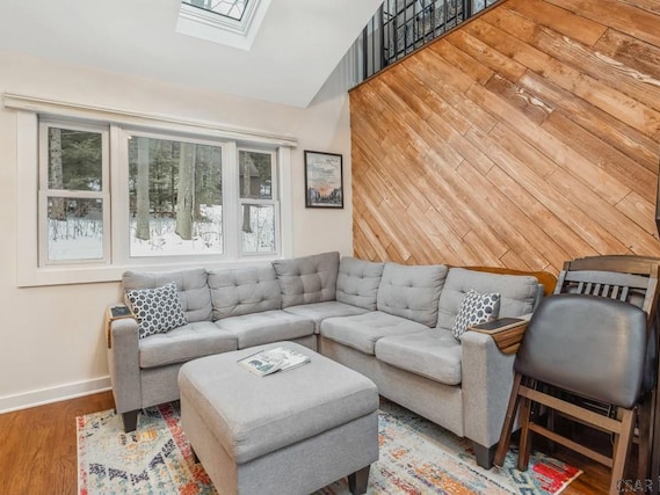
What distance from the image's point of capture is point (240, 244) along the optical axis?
139 inches

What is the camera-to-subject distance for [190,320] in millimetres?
2839

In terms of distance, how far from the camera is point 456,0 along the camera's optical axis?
3.04 metres

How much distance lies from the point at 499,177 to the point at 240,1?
232 centimetres

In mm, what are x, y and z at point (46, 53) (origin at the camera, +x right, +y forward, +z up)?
(-1992, 2561, 1363)

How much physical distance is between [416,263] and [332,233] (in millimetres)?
1025

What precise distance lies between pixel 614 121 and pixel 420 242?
158 centimetres

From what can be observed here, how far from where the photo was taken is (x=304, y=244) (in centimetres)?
380

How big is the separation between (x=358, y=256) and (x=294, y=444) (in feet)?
9.08

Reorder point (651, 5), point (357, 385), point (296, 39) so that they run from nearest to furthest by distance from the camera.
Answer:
point (357, 385), point (651, 5), point (296, 39)

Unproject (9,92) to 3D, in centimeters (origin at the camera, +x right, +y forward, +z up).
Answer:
(-216, 245, 105)

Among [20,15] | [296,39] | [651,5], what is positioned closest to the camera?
[651,5]

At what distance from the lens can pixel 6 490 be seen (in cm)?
165

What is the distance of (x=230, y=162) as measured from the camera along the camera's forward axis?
3.45m

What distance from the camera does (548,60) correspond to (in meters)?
2.33

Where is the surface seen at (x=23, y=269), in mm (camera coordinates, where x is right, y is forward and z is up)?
(-2110, 2504, -151)

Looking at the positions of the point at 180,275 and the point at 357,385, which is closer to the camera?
the point at 357,385

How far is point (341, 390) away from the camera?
1546 mm

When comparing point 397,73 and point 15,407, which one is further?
point 397,73

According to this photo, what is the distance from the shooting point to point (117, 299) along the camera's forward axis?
2.85 meters

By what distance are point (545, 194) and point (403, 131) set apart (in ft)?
4.75

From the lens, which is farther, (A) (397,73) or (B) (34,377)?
(A) (397,73)

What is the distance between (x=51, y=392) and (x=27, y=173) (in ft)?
5.09
